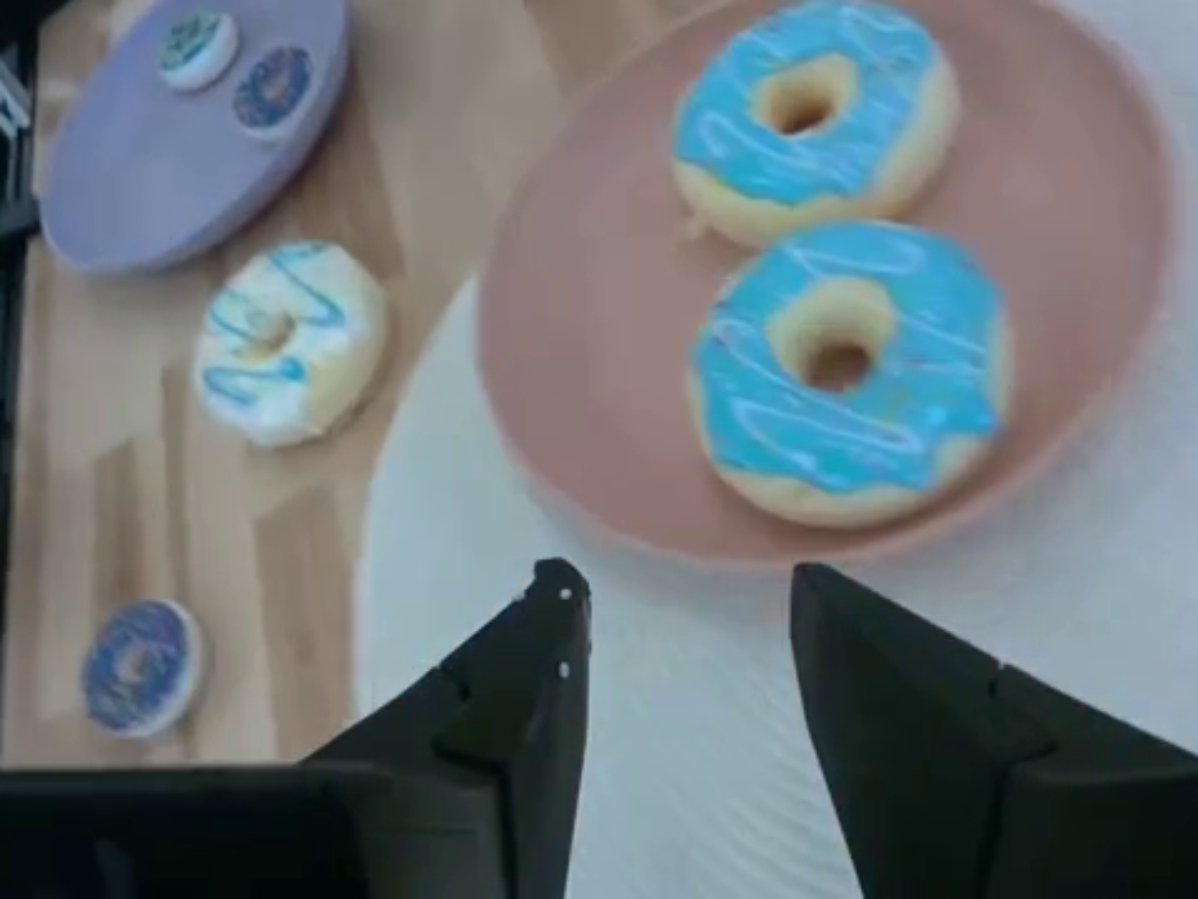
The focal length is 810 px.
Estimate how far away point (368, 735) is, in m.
0.063
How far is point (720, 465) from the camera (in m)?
0.209
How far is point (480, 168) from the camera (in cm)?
33.2
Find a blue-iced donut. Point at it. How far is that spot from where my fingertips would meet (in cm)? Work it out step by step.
Where the fingertips would meet: at (691, 594), depth ~ 10.9 cm
Blue-iced donut: at (837, 458), depth ~ 19.3 cm
Forward = object depth - fingertip depth = 19.3 - 10.9 = 8.4 cm
Right of the fingertips ~ 4.3 cm
Down from the fingertips ~ -1.8 cm
Total distance = sqrt(forward**2 + right**2 + down**2) = sqrt(8.4**2 + 4.3**2 + (-1.8)**2) = 9.6 cm
